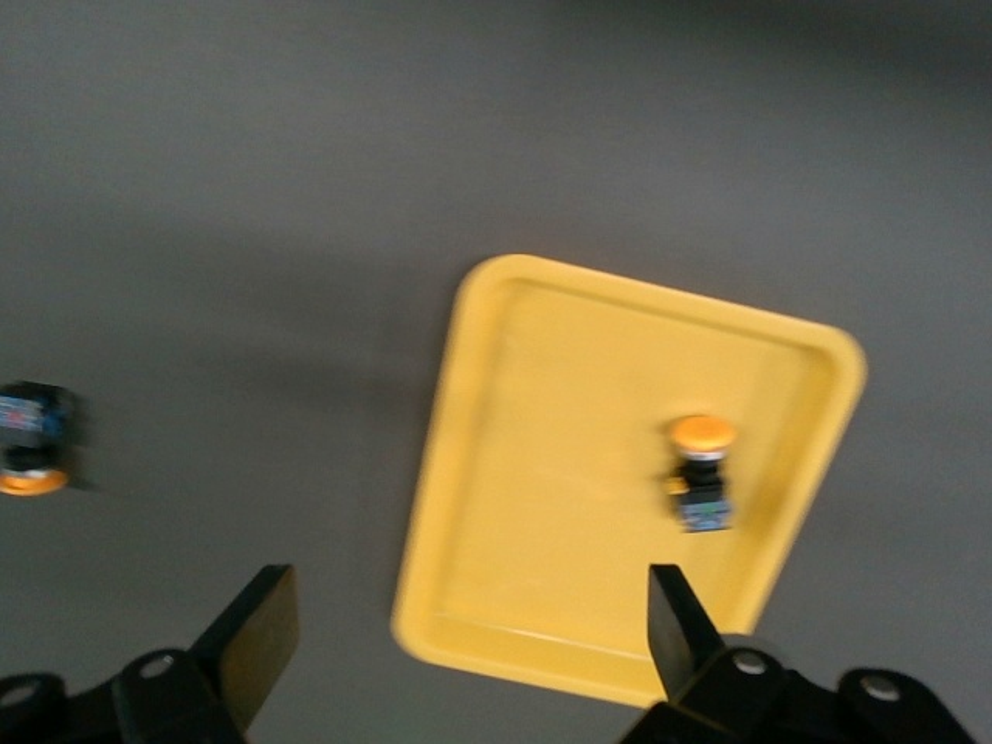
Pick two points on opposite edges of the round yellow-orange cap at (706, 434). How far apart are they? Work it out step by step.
True span ≈ 4.2 cm
Opposite edges: (670, 434), (735, 434)
Apparent span = 735 - 670 = 65 px
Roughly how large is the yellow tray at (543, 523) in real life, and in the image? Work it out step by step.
True span ≈ 26.7 cm
Opposite edges: (426, 446), (796, 532)
Apparent span = √((796 - 426)² + (532 - 446)²) = 380 px
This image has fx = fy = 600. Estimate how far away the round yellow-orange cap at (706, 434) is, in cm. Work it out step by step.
Depth = focal length × true span / apparent span = 600 × 4.2 / 65 = 38.8 cm
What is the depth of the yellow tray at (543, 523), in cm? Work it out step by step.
Depth = focal length × true span / apparent span = 600 × 26.7 / 380 = 42.2 cm
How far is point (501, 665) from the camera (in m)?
0.480
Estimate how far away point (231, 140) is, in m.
0.383
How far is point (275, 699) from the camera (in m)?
0.535
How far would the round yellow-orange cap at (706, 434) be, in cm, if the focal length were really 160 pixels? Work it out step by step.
Depth = focal length × true span / apparent span = 160 × 4.2 / 65 = 10.3 cm
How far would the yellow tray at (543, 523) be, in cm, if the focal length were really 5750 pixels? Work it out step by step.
Depth = focal length × true span / apparent span = 5750 × 26.7 / 380 = 404.0 cm
